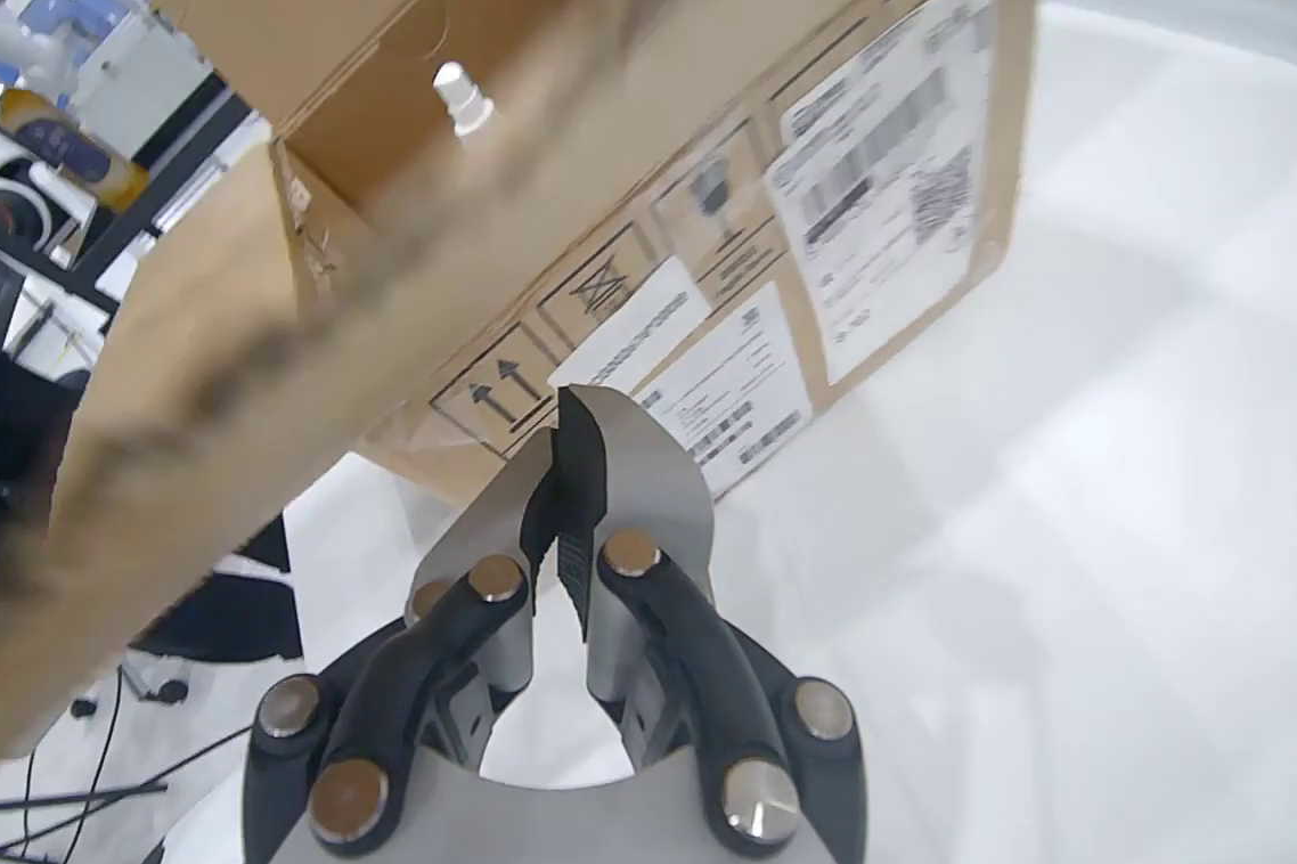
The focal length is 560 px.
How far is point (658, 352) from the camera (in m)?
0.17
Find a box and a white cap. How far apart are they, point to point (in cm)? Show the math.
Box: pixel (791, 176), depth ~ 14.9 cm
White cap: pixel (466, 105), depth ~ 26.7 cm
Gap in the image plane ~ 14.2 cm
Depth gap = 26.7 - 14.9 = 11.8 cm
Straight-line distance = sqrt(gap in the image plane**2 + depth gap**2) = sqrt(14.2**2 + 11.8**2) = 18.5 cm
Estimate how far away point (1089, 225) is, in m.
0.23
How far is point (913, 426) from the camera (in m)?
0.23
